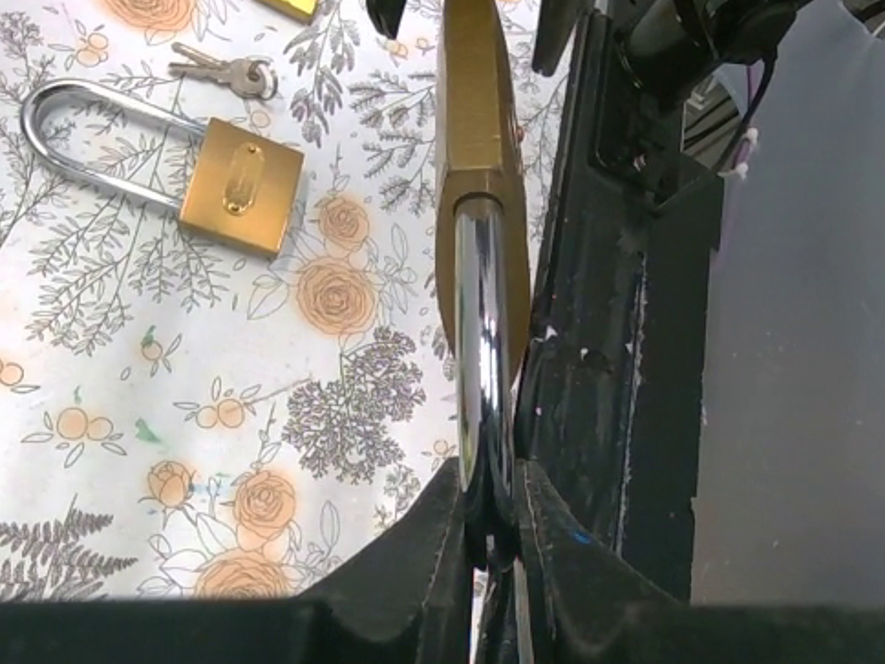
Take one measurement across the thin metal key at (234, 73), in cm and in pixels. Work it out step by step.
Real span ≈ 4.8 cm
Endpoints: (173, 63), (275, 81)
Span in the image = sqrt((275 - 173)^2 + (81 - 63)^2) = 104 px
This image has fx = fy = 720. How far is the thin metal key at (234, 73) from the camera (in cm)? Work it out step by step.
Distance from the camera = focal length * real span / span in the image = 720 * 4.8 / 104 = 33.2 cm
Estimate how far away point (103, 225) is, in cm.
30.8
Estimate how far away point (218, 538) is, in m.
0.30
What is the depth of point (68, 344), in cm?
29.1
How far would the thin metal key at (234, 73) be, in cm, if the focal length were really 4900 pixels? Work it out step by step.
Distance from the camera = focal length * real span / span in the image = 4900 * 4.8 / 104 = 226.2 cm
